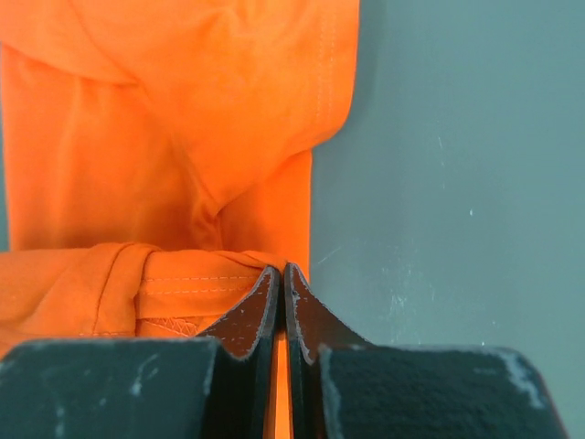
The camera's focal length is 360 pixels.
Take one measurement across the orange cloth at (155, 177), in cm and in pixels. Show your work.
Real span ≈ 18.8 cm
Opposite edges: (5, 177), (310, 177)
Span in pixels = 310 − 5 = 305 px
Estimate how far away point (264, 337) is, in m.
0.077
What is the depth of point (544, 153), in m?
0.220
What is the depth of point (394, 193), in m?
0.222
